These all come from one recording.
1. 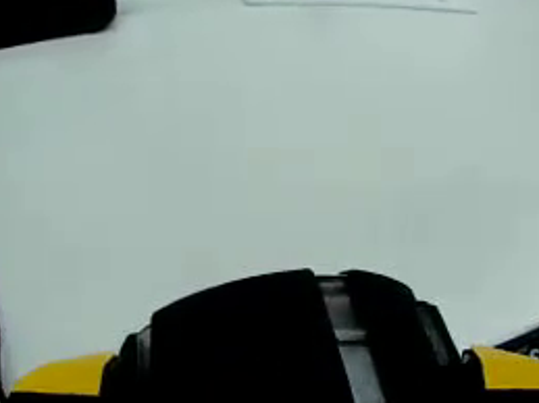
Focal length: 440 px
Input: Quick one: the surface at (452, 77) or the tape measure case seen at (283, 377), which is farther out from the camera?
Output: The surface at (452, 77).
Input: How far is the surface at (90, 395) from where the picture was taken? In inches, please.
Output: 3 inches.
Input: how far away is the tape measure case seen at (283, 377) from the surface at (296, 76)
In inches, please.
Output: 11 inches.
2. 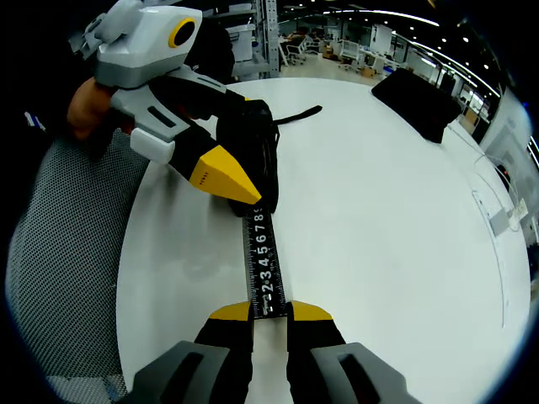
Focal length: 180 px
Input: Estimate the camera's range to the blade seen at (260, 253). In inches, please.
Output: 5 inches.
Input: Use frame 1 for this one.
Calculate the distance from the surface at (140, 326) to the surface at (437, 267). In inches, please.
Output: 5 inches.
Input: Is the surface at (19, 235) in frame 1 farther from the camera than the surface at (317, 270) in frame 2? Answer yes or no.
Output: Yes.
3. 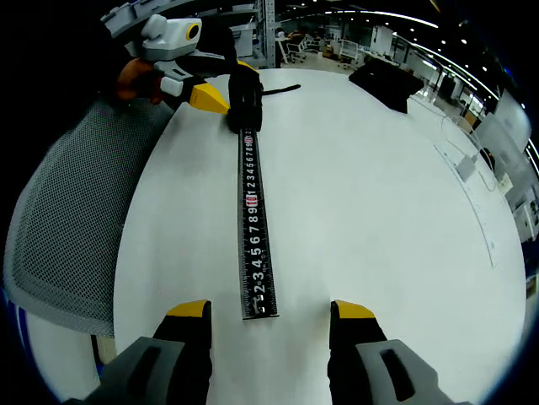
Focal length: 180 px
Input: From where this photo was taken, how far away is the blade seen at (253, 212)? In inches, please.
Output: 6 inches.
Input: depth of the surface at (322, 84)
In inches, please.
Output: 14 inches.
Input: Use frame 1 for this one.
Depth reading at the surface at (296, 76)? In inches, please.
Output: 13 inches.
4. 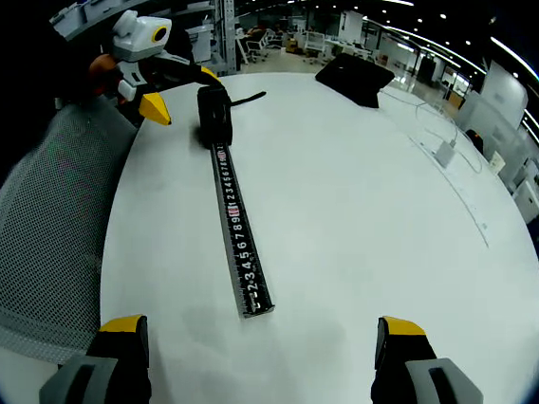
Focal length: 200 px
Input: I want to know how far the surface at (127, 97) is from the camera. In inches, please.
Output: 6 inches.
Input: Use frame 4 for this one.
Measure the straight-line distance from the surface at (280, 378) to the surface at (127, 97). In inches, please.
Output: 12 inches.
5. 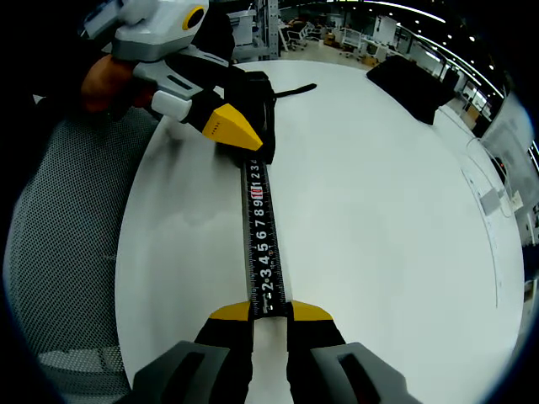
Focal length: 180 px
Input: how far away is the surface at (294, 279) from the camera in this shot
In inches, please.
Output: 5 inches.
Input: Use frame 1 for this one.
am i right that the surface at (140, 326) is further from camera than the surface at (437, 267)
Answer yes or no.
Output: No.
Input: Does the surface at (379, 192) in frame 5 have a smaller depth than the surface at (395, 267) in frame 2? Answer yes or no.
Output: No.
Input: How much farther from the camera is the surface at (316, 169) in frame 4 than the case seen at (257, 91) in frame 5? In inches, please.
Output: 5 inches.
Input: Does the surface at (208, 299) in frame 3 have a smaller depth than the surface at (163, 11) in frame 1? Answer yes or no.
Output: Yes.
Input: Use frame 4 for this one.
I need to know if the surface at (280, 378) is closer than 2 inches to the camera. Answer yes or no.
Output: No.
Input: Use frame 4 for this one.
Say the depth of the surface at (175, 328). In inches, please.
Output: 5 inches.
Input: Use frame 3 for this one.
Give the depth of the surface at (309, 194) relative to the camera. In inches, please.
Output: 7 inches.
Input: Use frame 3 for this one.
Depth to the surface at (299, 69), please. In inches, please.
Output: 17 inches.
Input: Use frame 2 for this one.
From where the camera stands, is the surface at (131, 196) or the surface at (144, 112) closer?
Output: The surface at (144, 112).
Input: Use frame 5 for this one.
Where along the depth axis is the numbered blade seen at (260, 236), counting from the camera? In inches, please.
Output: 5 inches.
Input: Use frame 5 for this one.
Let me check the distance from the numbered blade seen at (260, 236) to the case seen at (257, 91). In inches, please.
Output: 5 inches.
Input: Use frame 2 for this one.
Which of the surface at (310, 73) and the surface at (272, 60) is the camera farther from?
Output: The surface at (310, 73).
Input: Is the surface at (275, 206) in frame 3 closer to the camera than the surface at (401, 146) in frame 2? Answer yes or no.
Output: Yes.
